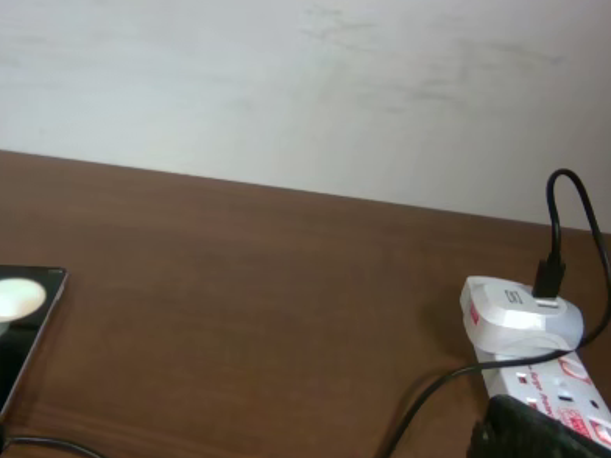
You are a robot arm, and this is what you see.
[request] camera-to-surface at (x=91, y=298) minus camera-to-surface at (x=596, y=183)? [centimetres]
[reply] -22.6 cm.
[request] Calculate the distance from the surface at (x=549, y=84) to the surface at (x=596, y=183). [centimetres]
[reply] 13.2 cm.
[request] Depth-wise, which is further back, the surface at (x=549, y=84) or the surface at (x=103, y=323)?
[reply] The surface at (x=549, y=84).
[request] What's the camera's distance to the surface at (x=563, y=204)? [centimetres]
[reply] 62.8 cm.
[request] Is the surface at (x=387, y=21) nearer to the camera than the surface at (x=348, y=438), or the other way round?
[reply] The surface at (x=348, y=438).
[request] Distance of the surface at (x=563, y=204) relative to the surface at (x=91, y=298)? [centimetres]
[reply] 53.3 cm.
